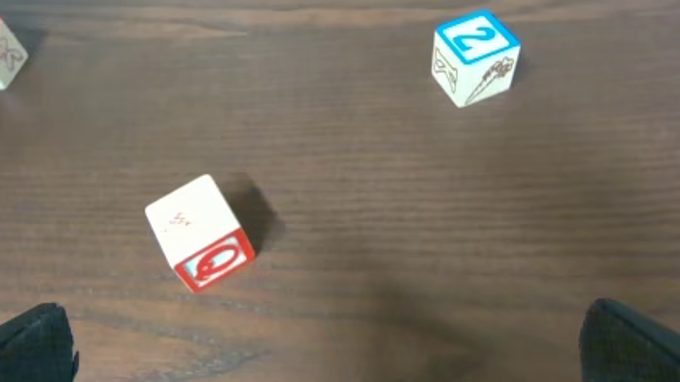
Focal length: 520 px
How far from the camera would you say the block at [197, 228] is? 206 mm.
is the white cube at [476, 50] over 20 mm wide Yes.
width of the block at [197, 228]? 30 mm.
